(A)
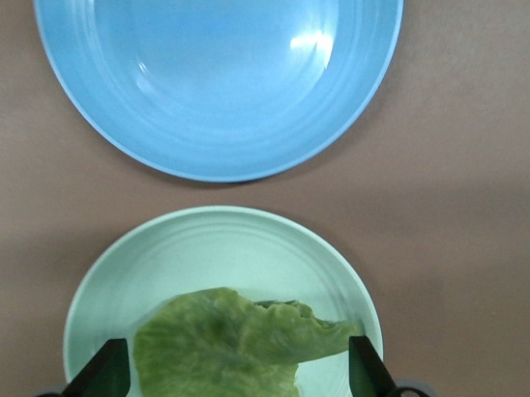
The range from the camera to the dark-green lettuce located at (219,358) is 24.2 cm.
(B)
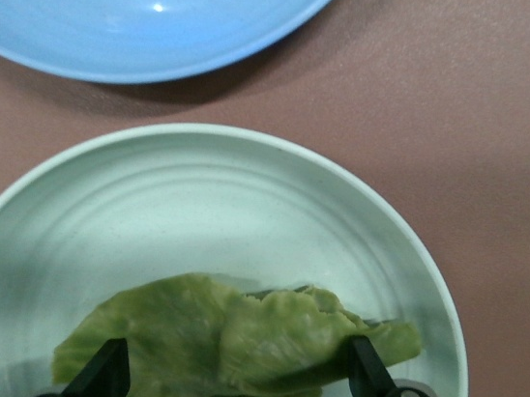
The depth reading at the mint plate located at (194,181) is 14.3 cm.
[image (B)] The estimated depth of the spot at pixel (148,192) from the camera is 14.5 cm.
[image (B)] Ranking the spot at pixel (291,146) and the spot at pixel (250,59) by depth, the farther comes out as the spot at pixel (250,59).
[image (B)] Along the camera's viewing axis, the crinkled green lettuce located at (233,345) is 13.4 cm out.
